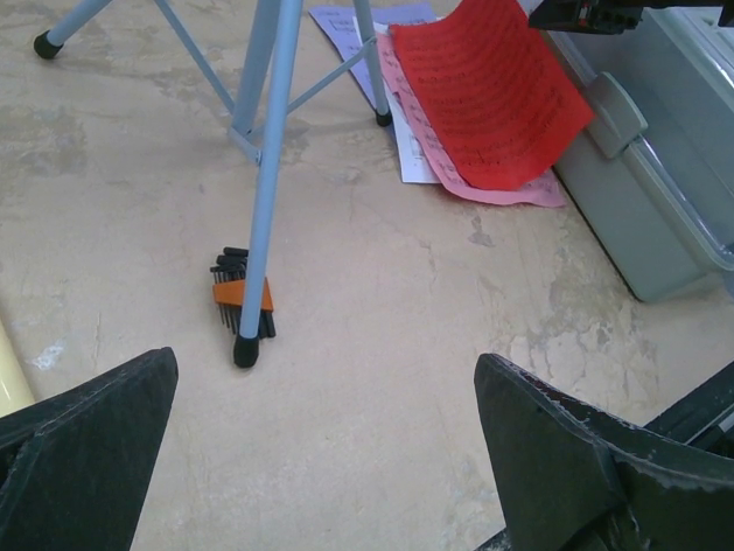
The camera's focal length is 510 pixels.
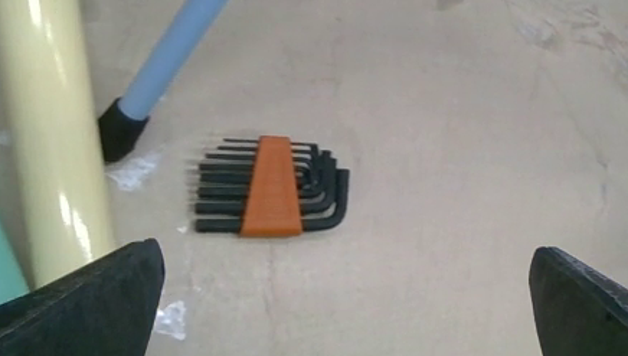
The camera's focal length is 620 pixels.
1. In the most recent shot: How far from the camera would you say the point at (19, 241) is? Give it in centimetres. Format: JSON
{"estimate_cm": 26.7}
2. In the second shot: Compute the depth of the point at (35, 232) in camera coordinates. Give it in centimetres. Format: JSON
{"estimate_cm": 25.1}
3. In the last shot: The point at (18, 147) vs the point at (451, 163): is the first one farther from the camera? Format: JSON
{"estimate": false}
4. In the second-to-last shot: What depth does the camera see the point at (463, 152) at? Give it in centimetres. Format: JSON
{"estimate_cm": 62.6}
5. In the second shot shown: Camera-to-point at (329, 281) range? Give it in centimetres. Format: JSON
{"estimate_cm": 33.4}
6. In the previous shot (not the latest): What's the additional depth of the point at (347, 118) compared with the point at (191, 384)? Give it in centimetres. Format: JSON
{"estimate_cm": 22.2}
